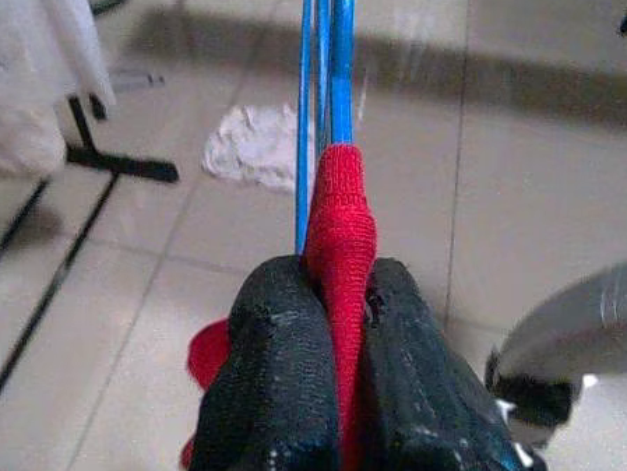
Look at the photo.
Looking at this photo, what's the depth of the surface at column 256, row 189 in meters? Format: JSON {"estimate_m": 1.255}
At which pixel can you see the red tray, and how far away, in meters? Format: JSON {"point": null, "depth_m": null}
